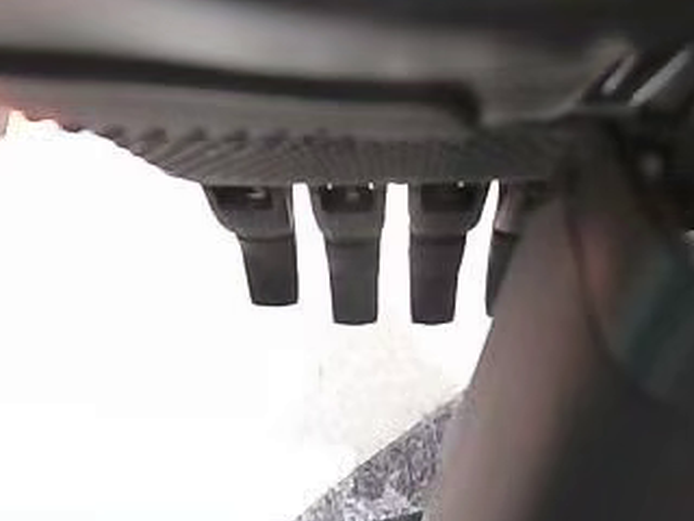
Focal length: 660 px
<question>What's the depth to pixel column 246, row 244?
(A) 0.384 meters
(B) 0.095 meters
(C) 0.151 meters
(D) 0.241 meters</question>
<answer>(C) 0.151 meters</answer>
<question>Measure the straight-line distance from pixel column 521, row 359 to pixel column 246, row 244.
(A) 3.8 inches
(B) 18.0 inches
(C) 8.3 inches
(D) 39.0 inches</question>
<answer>(A) 3.8 inches</answer>
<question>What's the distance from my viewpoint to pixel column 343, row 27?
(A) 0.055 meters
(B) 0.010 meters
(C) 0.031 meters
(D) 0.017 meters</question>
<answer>(A) 0.055 meters</answer>
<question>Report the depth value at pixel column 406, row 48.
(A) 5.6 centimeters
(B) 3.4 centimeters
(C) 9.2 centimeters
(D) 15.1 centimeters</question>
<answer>(A) 5.6 centimeters</answer>
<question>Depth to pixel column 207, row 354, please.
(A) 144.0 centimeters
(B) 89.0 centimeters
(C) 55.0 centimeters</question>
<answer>(C) 55.0 centimeters</answer>
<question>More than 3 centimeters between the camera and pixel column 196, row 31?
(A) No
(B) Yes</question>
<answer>(B) Yes</answer>
